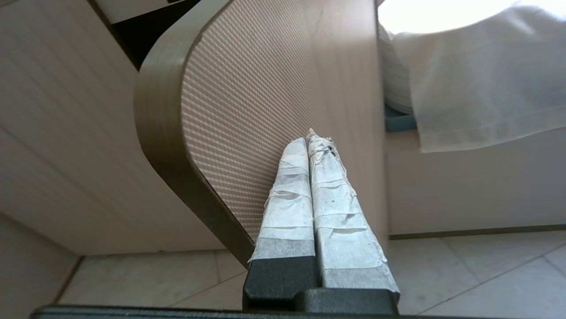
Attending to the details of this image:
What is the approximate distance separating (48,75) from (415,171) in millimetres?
770

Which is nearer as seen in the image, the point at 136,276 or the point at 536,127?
the point at 536,127

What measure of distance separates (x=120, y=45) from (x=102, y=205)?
57.4 centimetres

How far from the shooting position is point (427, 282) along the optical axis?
0.798 meters

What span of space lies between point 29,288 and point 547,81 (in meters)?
1.664

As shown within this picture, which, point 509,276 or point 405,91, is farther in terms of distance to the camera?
point 509,276

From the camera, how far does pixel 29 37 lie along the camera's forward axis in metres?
0.462

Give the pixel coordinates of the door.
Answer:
(265, 111)

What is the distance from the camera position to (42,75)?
1.688ft

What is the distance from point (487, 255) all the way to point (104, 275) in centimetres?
137.7

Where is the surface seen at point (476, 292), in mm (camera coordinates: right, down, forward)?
(506, 350, 748)

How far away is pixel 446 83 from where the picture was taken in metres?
0.548

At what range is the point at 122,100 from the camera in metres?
0.546

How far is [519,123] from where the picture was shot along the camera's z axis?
0.552 metres

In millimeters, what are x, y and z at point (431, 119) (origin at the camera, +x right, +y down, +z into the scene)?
(310, -87, 601)

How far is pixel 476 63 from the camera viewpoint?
1.703ft

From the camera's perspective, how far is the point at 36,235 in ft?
3.601
